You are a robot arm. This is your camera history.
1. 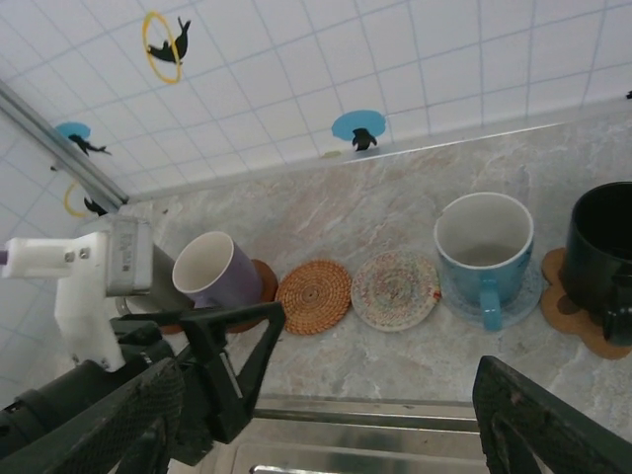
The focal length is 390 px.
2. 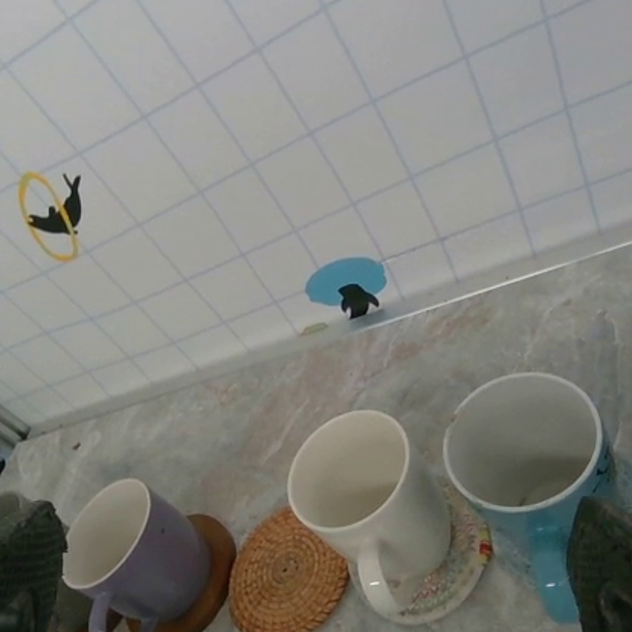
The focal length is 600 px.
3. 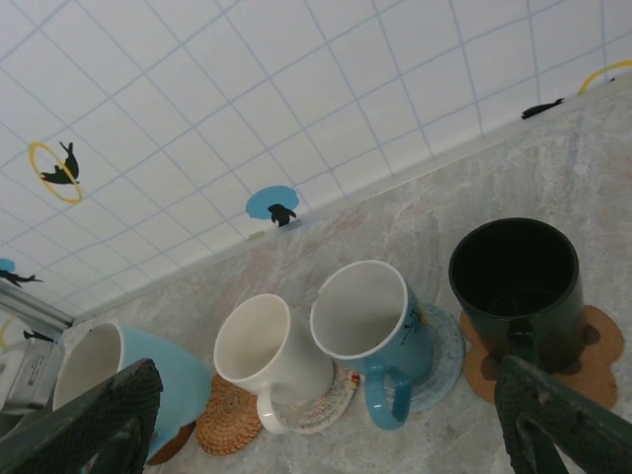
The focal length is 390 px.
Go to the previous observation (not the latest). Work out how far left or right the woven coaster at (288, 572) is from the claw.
1.7 cm to the left

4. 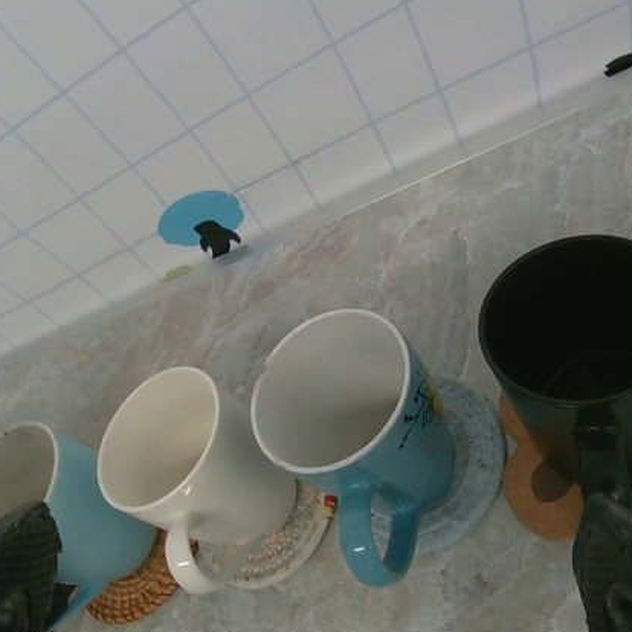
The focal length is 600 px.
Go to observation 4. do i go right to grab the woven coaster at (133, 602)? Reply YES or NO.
NO

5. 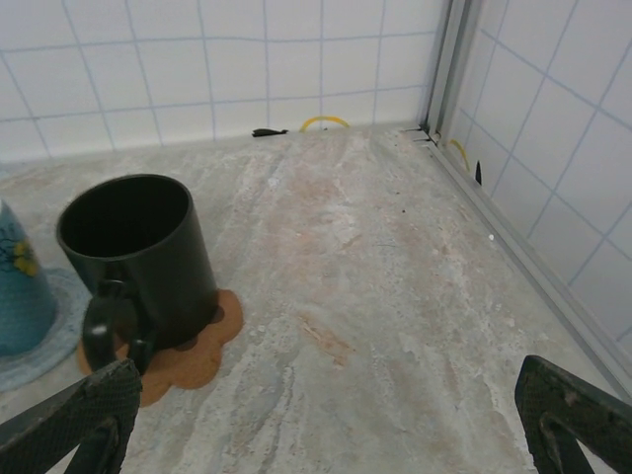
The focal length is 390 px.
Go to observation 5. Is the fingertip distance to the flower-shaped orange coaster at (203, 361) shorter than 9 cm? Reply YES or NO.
NO

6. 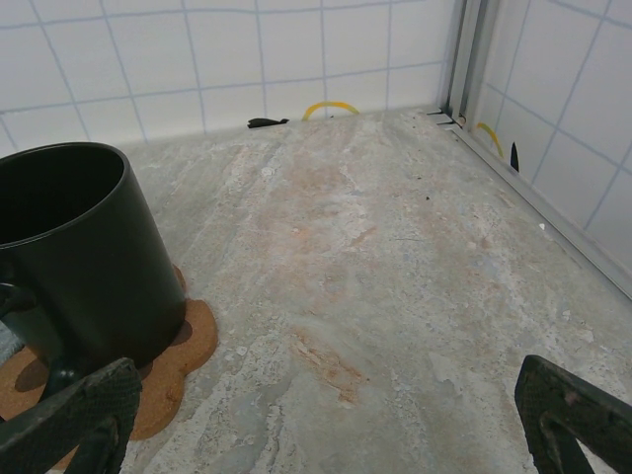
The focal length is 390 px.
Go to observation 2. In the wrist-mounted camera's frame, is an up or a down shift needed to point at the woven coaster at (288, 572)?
Down

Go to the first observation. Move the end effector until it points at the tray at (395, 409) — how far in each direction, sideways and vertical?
6.9 cm to the right and 24.1 cm down

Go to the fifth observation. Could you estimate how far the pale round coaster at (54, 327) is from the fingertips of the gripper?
Roughly 28.0 cm

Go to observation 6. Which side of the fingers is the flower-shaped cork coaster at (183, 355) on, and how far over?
7.8 cm to the left

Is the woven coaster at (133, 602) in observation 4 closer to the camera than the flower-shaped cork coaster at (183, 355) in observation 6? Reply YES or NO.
NO

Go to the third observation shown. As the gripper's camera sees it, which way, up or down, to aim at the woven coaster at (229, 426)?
Down

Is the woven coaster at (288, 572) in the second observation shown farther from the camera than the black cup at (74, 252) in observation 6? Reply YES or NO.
YES

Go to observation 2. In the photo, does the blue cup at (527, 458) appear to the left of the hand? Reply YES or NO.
NO

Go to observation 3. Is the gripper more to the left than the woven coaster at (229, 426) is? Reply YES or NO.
NO

